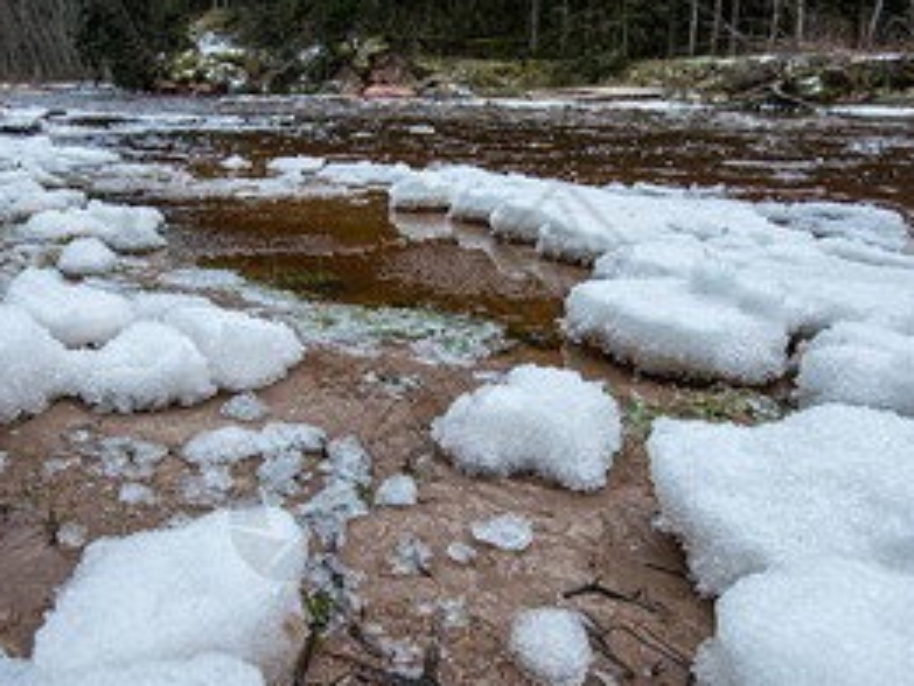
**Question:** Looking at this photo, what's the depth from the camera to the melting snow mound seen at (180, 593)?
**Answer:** The camera sees the melting snow mound seen at (180, 593) at a depth of 26.5 inches.

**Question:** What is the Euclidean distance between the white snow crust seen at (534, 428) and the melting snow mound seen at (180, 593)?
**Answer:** Taking depth into account, the white snow crust seen at (534, 428) and the melting snow mound seen at (180, 593) are 17.7 inches apart.

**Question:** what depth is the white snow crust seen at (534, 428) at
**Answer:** Along the camera's viewing axis, the white snow crust seen at (534, 428) is 36.9 inches out.

